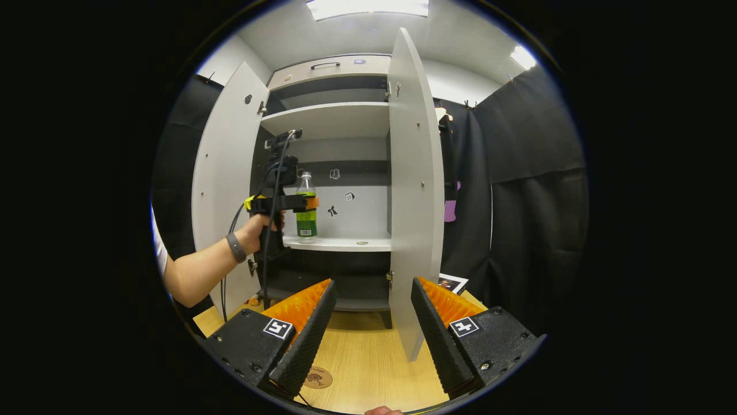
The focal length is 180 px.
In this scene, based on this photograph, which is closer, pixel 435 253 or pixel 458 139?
pixel 435 253

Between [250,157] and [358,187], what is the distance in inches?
17.81

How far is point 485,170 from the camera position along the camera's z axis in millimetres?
1031

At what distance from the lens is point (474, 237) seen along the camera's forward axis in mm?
1084

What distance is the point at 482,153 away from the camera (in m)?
1.01

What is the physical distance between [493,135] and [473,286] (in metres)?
1.38

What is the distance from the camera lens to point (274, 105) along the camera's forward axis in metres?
0.46

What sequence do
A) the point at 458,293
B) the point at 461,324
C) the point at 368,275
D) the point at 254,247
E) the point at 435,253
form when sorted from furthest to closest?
the point at 368,275 → the point at 458,293 → the point at 254,247 → the point at 435,253 → the point at 461,324

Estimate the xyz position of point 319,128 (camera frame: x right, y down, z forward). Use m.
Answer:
(-0.189, -0.402, 0.551)

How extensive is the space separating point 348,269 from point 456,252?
78.9 centimetres

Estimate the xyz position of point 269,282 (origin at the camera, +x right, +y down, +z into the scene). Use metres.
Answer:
(-0.406, 0.280, 0.577)

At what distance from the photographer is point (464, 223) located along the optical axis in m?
1.07

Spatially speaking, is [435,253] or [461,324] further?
[435,253]

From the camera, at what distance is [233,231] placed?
0.39 meters

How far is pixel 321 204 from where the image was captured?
2.332ft

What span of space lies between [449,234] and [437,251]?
3.185 feet

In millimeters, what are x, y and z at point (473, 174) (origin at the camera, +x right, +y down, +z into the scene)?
(747, -378, 1037)

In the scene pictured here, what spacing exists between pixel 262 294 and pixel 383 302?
1.445 ft

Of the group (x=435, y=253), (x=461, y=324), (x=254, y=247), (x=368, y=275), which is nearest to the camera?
(x=461, y=324)

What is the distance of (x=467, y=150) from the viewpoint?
3.327 feet

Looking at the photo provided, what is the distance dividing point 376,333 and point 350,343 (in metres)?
0.10

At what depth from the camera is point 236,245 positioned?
0.25 meters

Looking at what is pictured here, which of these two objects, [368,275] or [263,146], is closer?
[263,146]
